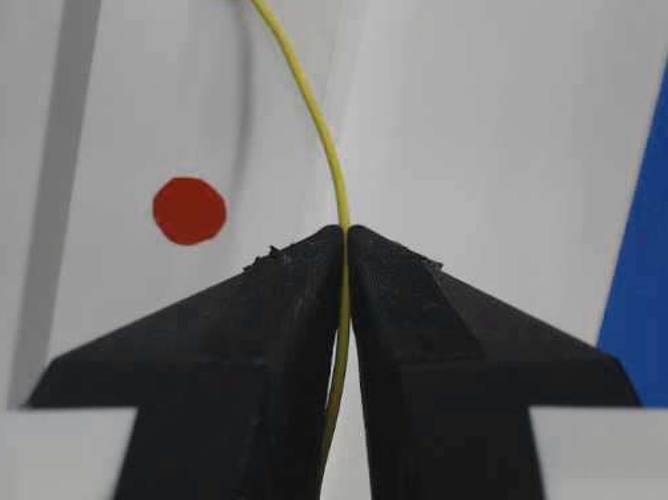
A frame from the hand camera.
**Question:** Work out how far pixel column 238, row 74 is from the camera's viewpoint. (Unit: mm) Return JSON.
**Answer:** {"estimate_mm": 195}

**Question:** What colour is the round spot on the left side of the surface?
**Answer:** Bright red

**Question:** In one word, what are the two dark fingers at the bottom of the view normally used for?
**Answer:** Gripping

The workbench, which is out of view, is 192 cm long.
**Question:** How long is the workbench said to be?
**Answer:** The workbench is said to be 192 cm long.

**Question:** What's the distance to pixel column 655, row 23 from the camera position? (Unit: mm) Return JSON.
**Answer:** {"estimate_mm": 219}

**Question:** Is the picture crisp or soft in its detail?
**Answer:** The picture is somewhat soft and blurry, especially in the background.

